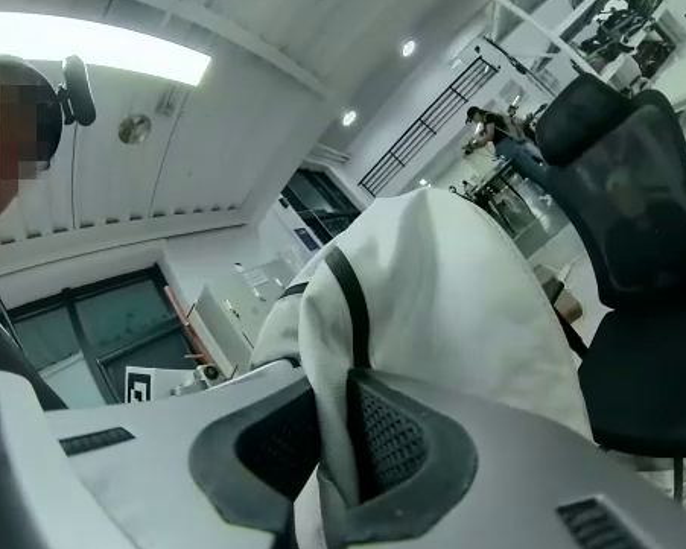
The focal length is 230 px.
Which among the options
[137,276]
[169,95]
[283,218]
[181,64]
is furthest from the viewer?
[283,218]

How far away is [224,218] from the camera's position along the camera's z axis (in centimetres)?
266.3

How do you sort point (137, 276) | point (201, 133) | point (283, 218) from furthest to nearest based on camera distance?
1. point (283, 218)
2. point (137, 276)
3. point (201, 133)

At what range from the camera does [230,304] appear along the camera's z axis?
1702 mm

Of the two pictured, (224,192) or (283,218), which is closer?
(224,192)

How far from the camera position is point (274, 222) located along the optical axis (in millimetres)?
3481

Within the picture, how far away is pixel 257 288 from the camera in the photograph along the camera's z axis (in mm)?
1975

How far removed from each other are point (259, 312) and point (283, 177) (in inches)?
65.13

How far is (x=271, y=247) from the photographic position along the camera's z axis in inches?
122.58

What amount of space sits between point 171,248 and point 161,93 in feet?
4.933

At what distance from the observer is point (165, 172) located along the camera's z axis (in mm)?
1619

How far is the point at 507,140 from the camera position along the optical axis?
2195 mm

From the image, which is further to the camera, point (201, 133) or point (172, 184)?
point (172, 184)

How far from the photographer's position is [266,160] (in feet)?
8.125

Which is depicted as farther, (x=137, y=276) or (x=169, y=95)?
(x=137, y=276)

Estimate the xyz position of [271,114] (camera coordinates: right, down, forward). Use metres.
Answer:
(-0.715, -1.580, 1.920)

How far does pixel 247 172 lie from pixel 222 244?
90.6 centimetres

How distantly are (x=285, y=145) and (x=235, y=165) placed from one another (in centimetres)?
61.3

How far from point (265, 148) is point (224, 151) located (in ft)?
1.673

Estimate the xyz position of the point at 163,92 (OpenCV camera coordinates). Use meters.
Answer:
(-1.238, -1.224, 1.042)

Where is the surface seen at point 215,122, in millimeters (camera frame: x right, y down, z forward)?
(-1105, -1291, 1575)

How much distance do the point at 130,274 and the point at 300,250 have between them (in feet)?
7.501

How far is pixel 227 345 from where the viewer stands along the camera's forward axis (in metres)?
1.747
